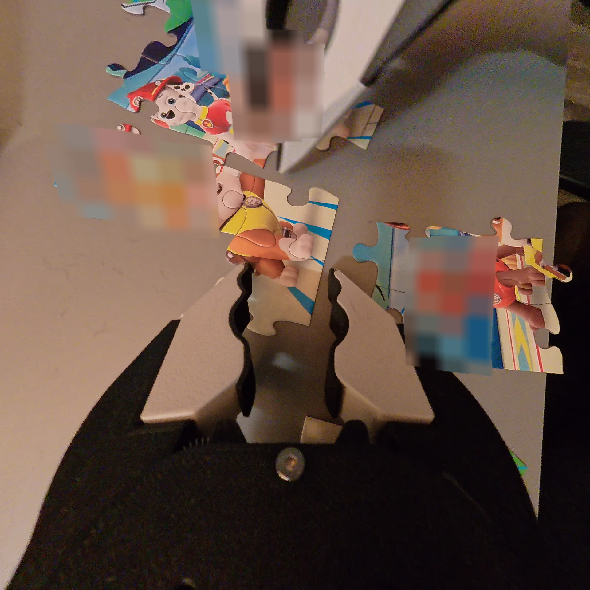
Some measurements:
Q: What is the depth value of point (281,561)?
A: Around 3.9 cm.
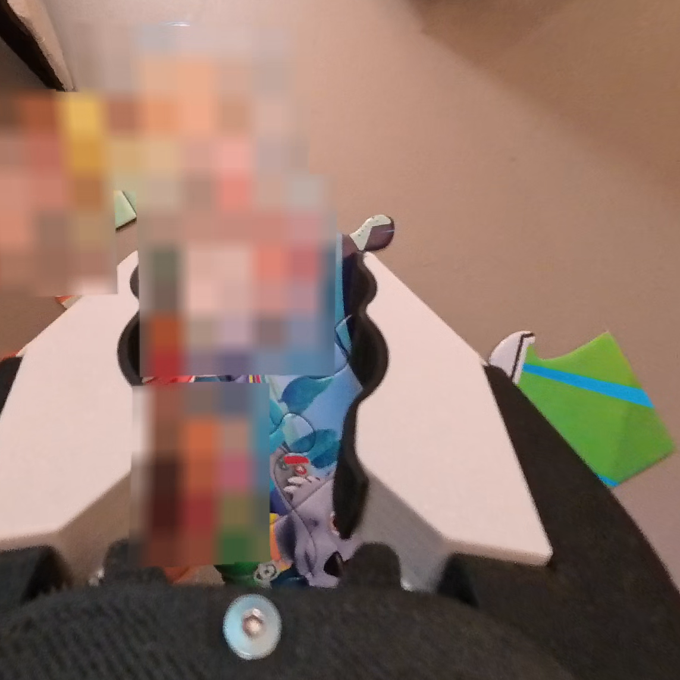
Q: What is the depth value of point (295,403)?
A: Around 15.6 cm.
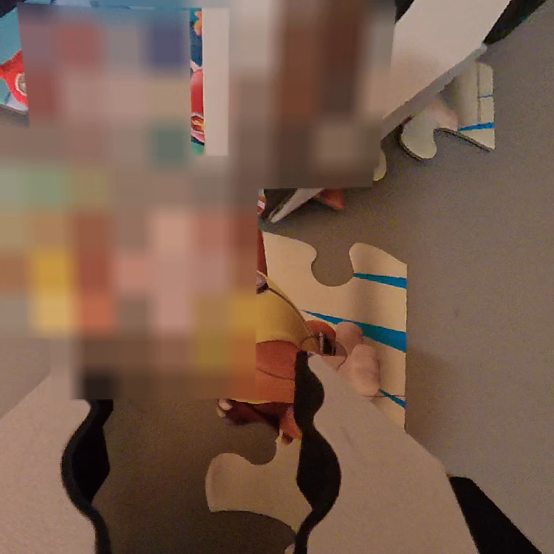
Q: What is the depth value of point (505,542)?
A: Around 7.8 cm.
